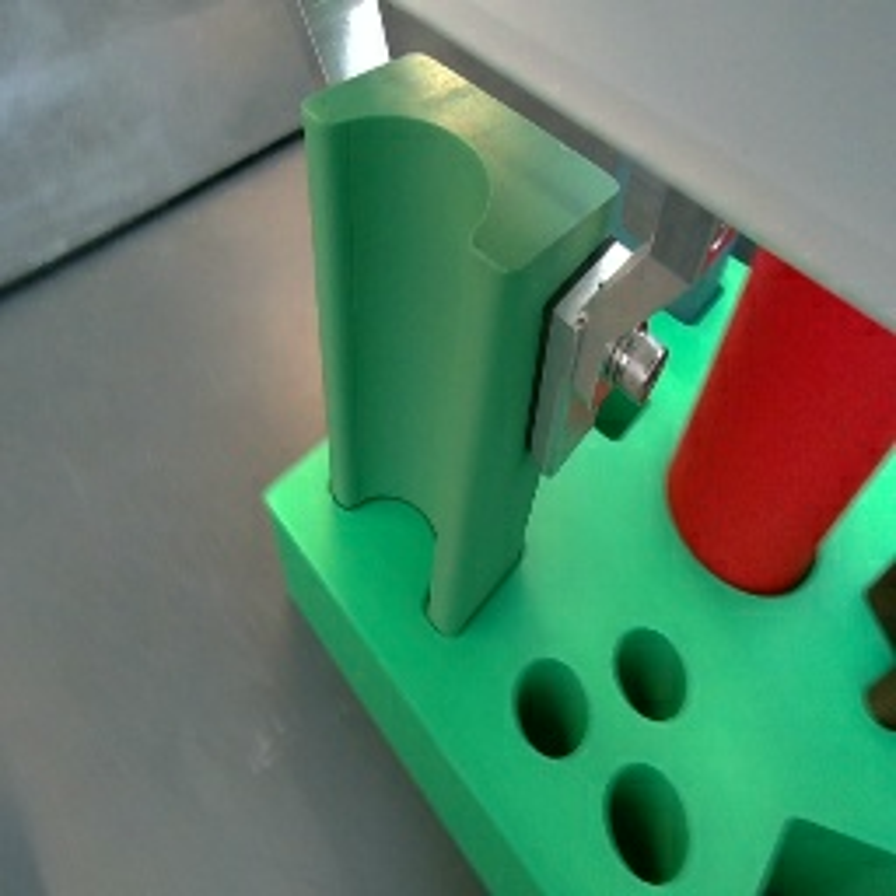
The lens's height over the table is 20 cm.
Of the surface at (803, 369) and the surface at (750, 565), the surface at (803, 369) is higher.
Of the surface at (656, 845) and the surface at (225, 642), the surface at (656, 845) is higher.
